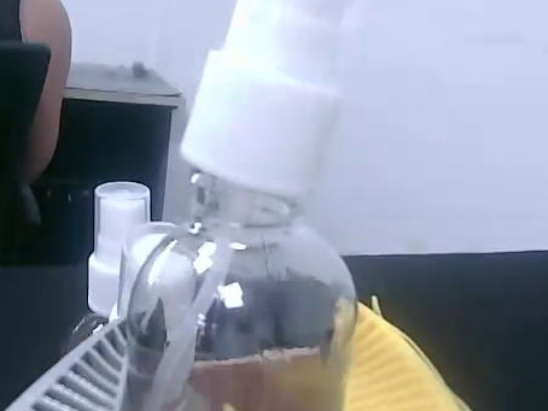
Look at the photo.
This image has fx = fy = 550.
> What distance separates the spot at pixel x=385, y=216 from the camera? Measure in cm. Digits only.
108.4
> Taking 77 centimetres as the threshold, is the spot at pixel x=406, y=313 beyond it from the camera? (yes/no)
no
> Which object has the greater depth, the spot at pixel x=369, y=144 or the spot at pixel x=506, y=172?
spot at pixel x=369, y=144
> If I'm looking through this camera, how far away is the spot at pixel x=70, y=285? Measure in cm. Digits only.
43.0
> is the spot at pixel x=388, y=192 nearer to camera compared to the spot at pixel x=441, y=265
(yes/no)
no
